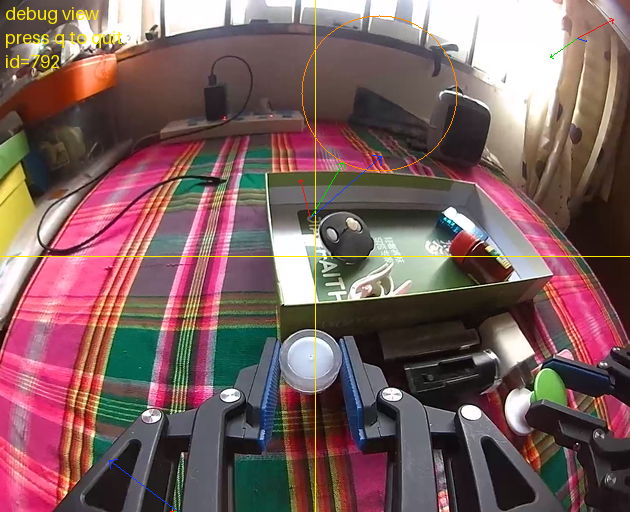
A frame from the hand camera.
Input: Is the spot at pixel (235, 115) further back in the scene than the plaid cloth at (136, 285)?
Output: Yes
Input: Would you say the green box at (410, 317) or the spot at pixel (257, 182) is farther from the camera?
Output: The spot at pixel (257, 182)
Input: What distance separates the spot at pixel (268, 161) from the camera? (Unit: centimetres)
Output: Roughly 32.2 centimetres
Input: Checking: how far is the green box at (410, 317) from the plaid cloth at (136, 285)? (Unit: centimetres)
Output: Roughly 19.2 centimetres
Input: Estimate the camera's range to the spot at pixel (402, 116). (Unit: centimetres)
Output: Roughly 48.0 centimetres
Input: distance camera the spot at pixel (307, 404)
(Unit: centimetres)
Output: Roughly 12.1 centimetres
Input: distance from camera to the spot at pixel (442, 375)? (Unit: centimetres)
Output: Roughly 11.7 centimetres
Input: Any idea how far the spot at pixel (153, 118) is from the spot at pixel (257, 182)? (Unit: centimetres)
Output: Roughly 39.0 centimetres
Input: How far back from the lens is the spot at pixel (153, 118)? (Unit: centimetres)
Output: Roughly 43.5 centimetres
